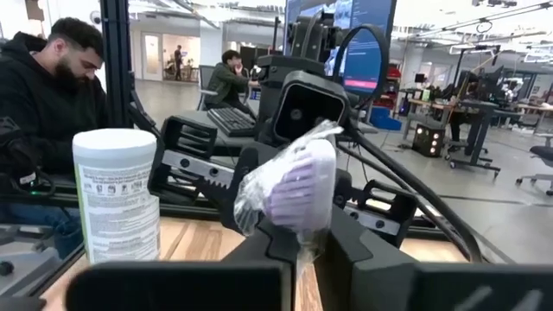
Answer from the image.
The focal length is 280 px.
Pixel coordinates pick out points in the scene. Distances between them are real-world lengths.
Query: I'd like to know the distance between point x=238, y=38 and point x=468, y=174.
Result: 409 centimetres
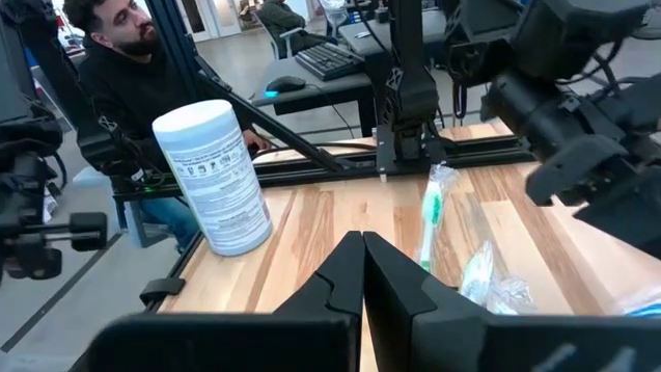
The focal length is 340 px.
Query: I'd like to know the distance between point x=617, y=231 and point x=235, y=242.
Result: 44 centimetres
